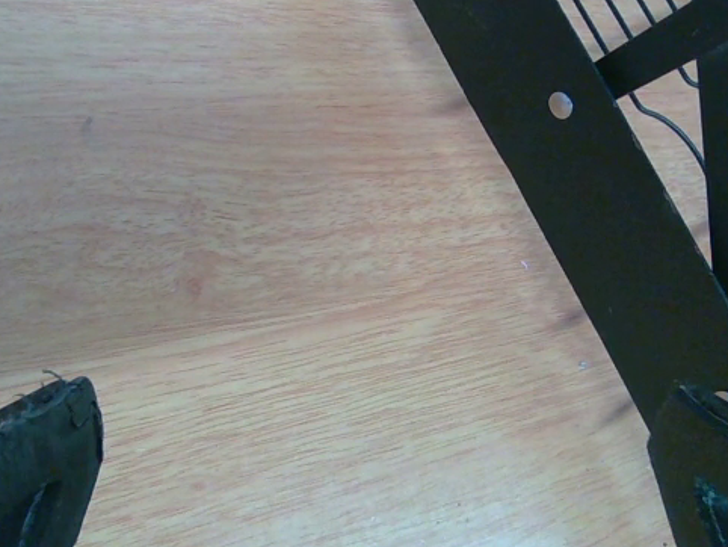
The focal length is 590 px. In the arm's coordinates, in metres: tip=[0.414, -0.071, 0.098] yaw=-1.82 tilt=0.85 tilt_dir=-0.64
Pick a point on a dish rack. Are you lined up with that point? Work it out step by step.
Dish rack: pixel (639, 12)
Going straight down, the gripper lands at: (258, 410)
Error right in the image ~ 0.159 m
Error up in the image ~ 0.171 m
Image right, in the arm's axes = (cos(yaw), sin(yaw)) = (cos(-1.82), sin(-1.82)) = (-0.247, -0.969)
Image up, in the arm's axes = (-sin(yaw), cos(yaw)) = (0.969, -0.247)
Move = error right * image right + error up * image up = 0.159 * (-0.247, -0.969) + 0.171 * (0.969, -0.247) = (0.126, -0.196) m
New position = tip + move = (0.414, -0.071) + (0.126, -0.196) = (0.540, -0.267) m
Distance to move = sqrt(0.126**2 + (-0.196)**2) = 0.233 m
Lined up (within 0.02 m)? 0.233 >= 0.02, so no
